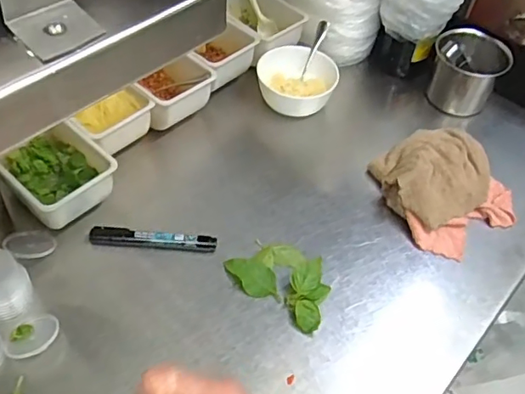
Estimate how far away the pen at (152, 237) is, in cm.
59.4
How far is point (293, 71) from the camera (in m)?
0.719
